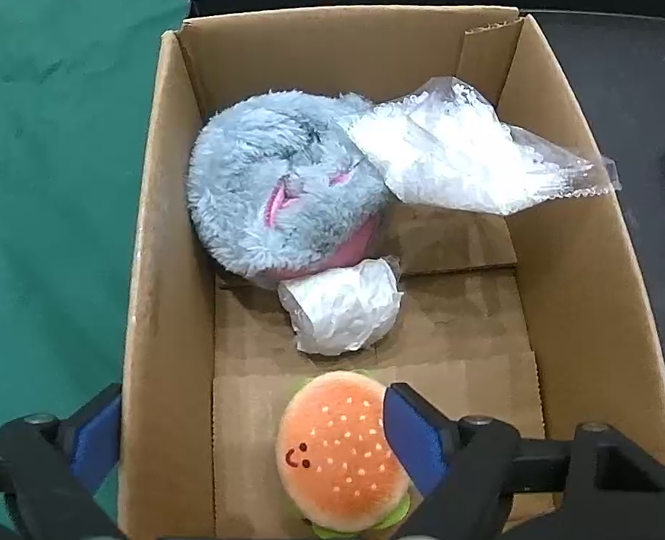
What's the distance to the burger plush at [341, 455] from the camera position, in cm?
18 cm.

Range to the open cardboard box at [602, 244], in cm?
17 cm.

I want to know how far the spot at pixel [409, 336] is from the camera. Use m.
0.24 m.

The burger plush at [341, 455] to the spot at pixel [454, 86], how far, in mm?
135 mm.

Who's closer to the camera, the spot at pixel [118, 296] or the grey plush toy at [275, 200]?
The grey plush toy at [275, 200].

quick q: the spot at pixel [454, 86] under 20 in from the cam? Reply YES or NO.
YES.

